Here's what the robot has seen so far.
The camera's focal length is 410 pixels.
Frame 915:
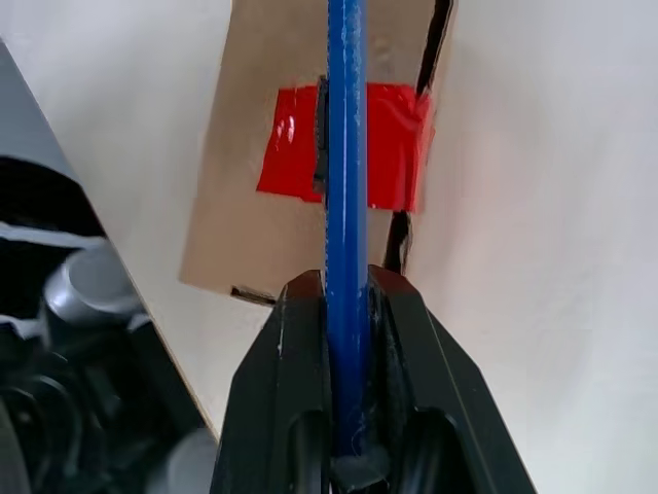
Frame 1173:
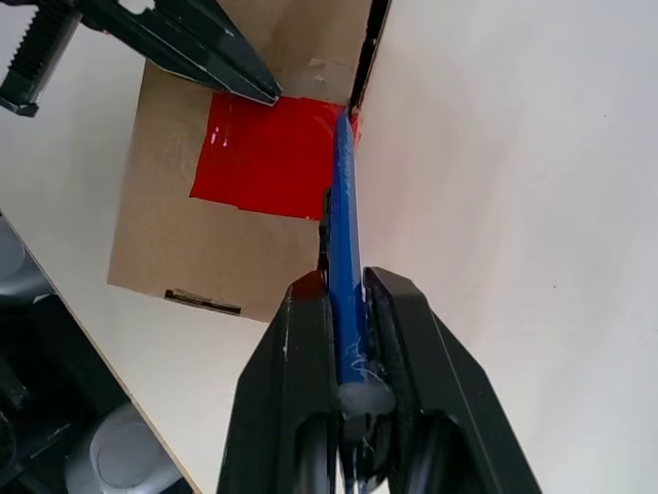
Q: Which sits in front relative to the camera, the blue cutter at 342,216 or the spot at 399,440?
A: Closer: the spot at 399,440
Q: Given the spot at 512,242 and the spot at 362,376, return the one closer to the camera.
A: The spot at 362,376, by the look of it.
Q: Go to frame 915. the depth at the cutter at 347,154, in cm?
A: 7.4 centimetres.
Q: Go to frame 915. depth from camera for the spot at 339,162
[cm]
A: Around 7.4 centimetres.
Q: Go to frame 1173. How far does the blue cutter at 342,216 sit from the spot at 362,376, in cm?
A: Estimated: 4.1 centimetres.
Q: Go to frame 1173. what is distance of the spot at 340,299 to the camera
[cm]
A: Close to 7.8 centimetres.
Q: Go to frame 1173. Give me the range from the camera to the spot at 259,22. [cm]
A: Estimated at 14.5 centimetres.
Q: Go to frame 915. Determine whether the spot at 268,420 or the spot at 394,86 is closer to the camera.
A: The spot at 268,420 sits closer.
